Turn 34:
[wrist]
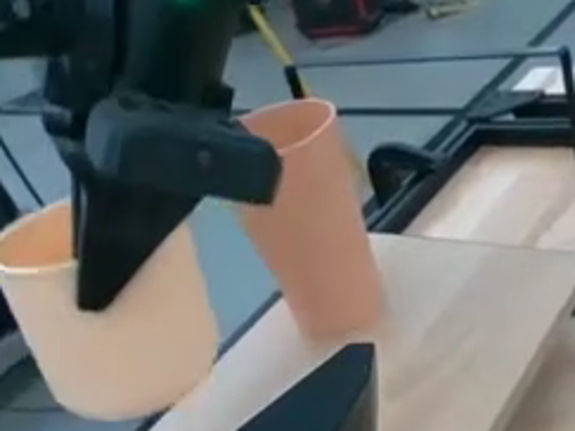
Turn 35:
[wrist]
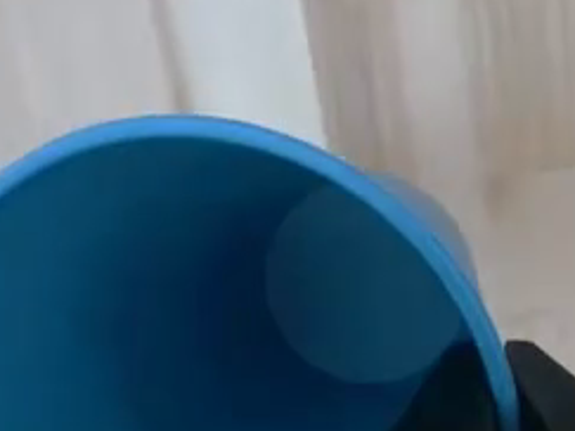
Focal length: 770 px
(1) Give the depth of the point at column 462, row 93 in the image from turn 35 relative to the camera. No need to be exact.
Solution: about 230 millimetres
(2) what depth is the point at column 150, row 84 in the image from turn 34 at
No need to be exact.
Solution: about 281 millimetres
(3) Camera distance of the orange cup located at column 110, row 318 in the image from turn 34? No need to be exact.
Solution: about 331 millimetres
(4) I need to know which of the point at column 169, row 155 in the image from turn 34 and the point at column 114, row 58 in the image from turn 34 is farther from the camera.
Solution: the point at column 114, row 58 in the image from turn 34
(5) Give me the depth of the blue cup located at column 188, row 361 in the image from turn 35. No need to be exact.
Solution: about 157 millimetres
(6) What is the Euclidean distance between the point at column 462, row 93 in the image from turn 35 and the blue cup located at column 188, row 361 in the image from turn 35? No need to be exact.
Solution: about 123 millimetres
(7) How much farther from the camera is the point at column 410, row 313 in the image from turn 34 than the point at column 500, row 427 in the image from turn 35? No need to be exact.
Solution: 383 millimetres
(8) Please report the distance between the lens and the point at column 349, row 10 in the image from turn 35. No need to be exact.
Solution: about 235 millimetres
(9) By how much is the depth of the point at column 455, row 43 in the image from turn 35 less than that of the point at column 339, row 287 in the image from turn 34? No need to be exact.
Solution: 226 millimetres
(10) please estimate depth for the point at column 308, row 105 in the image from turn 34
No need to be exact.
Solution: about 460 millimetres
